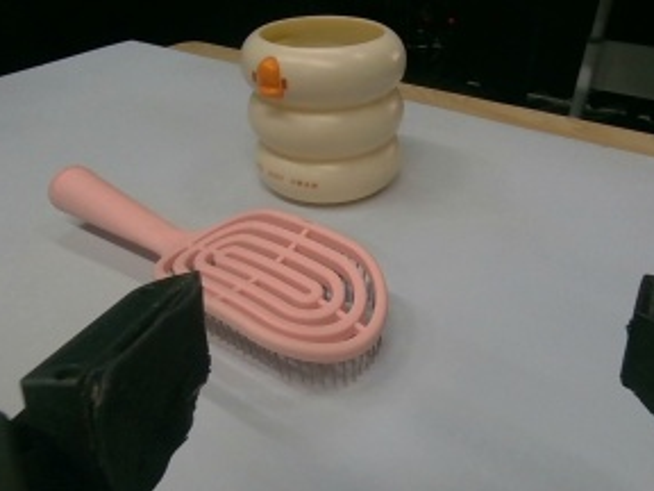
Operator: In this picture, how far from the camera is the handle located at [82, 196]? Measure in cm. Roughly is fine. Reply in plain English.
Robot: The depth is 28cm.
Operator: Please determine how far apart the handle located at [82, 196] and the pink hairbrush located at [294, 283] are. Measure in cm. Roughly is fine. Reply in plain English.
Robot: It's about 15cm.
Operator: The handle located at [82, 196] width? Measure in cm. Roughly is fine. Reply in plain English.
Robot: I'd estimate 2cm.
